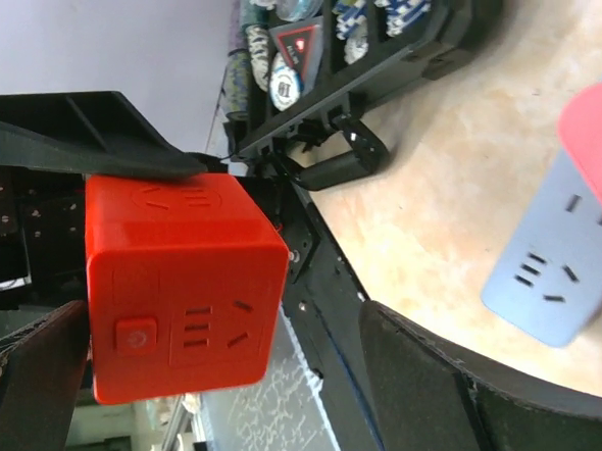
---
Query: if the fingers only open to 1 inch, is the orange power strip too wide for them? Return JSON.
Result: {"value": true}
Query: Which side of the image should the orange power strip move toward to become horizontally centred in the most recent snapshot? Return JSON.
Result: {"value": "right"}
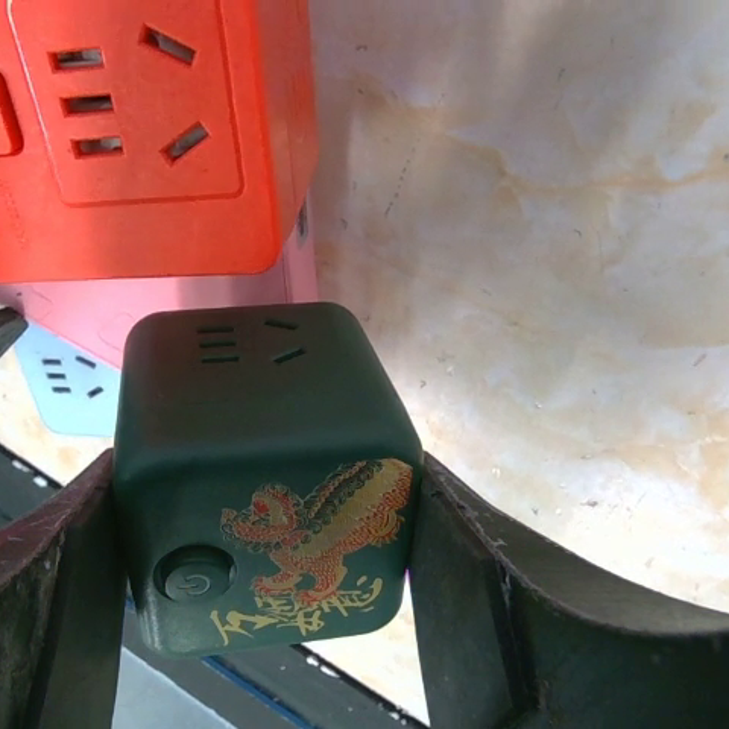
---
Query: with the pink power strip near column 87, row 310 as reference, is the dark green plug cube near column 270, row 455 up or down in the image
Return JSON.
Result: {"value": "down"}
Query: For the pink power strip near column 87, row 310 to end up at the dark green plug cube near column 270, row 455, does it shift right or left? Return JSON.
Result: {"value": "right"}
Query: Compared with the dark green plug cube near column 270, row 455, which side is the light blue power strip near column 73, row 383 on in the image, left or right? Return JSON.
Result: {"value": "left"}
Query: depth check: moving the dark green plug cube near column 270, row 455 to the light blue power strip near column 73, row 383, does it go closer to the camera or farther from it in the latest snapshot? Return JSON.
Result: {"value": "farther"}
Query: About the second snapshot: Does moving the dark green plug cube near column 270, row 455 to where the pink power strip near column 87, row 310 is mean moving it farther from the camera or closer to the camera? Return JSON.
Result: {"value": "farther"}
